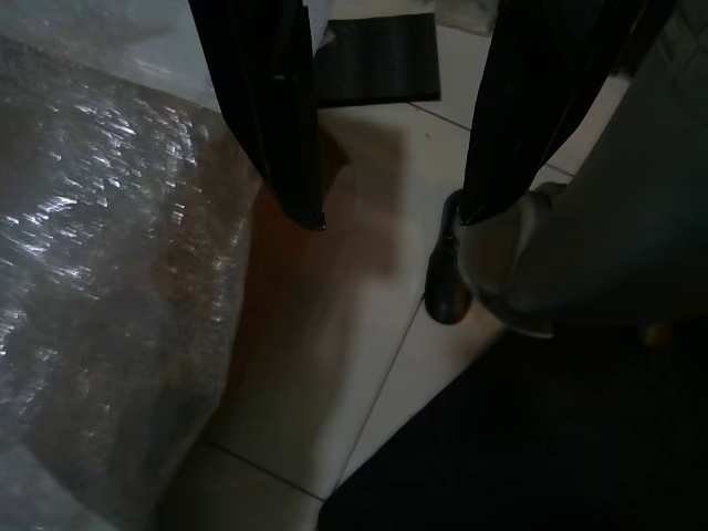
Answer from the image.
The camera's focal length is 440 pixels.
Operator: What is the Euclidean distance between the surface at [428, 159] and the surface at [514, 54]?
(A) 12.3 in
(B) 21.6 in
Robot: B
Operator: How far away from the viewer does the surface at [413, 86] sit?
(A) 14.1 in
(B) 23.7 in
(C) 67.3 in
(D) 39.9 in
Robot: B
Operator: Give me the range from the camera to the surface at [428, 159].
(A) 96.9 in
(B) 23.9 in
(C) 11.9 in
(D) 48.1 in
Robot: B
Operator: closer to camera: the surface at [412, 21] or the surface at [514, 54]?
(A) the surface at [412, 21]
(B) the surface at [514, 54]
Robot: B
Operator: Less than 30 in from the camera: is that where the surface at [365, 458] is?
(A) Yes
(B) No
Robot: A
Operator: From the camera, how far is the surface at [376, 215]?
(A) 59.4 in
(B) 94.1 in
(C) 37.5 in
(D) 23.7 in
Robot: D
